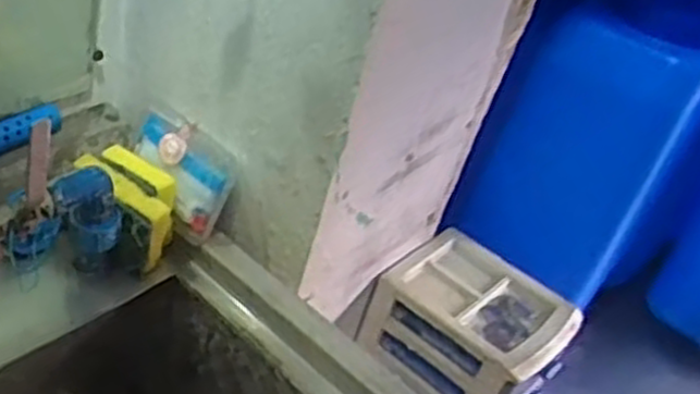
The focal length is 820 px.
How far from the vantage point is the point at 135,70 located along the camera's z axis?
775 millimetres

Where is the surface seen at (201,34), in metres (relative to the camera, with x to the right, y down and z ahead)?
(-0.128, -0.140, 0.694)

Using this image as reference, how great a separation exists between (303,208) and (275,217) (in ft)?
0.128

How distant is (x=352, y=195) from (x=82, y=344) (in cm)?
26.4

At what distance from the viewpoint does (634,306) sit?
119.4 centimetres

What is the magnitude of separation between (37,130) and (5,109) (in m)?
0.189

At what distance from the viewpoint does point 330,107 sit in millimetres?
638

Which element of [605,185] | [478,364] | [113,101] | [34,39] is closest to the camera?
[34,39]

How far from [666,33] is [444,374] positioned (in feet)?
1.390

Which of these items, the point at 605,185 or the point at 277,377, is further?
the point at 605,185

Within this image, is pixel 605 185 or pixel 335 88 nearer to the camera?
pixel 335 88

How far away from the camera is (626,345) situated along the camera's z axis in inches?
44.80

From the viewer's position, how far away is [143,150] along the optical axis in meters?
0.751

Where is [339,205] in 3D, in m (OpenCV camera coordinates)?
(-0.013, 0.007, 0.713)

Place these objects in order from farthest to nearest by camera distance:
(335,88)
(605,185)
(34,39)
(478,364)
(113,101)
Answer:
(605,185)
(478,364)
(113,101)
(34,39)
(335,88)

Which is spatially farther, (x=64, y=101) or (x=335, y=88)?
(x=64, y=101)

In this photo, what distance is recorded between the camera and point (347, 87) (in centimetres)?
62.1

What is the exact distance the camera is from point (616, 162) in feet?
3.236

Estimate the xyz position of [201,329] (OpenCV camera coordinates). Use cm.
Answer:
(-13.5, 12.0, 73.3)

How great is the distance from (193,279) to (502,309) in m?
0.353

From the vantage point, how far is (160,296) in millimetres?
756

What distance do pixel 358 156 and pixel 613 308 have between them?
59.6 centimetres

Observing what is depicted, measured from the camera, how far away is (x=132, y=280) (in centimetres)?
71.6
